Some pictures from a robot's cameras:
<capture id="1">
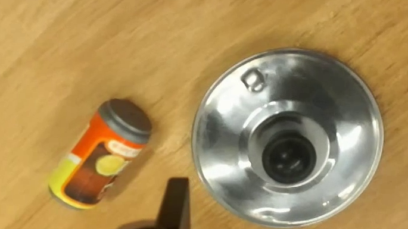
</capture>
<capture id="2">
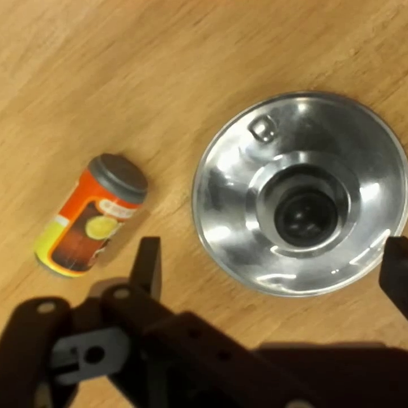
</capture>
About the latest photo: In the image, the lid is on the left.
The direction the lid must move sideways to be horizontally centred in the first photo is left.
